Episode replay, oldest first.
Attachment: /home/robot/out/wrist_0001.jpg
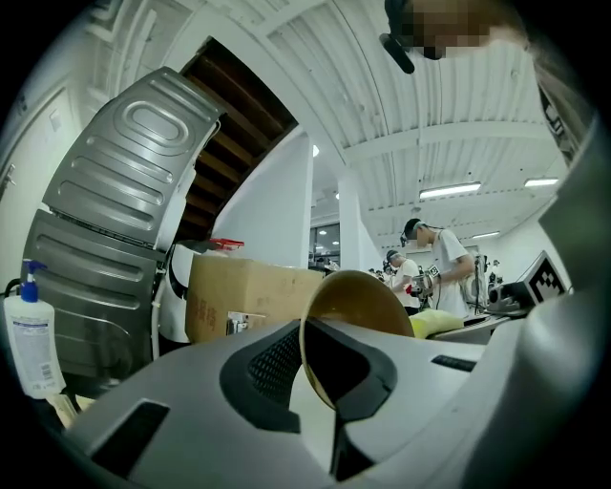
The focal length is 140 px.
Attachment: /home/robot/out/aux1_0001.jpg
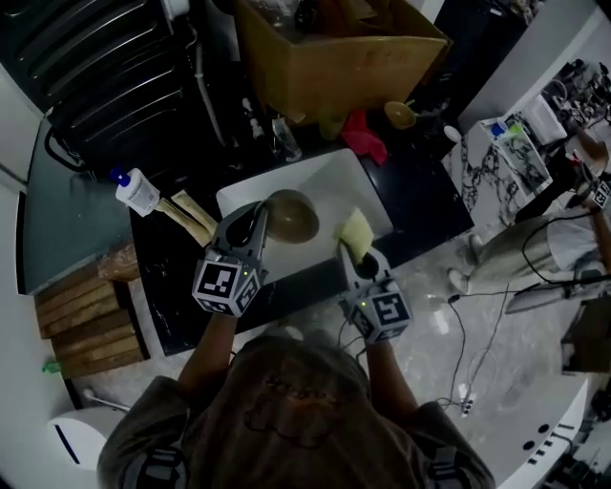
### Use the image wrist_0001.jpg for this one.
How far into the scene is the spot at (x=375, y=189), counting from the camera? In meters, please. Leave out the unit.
2.48

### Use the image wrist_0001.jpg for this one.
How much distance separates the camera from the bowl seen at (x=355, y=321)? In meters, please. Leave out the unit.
0.14

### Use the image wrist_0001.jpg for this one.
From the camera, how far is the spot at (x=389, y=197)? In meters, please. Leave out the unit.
2.67

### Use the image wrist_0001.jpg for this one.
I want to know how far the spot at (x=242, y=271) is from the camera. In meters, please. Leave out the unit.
0.42

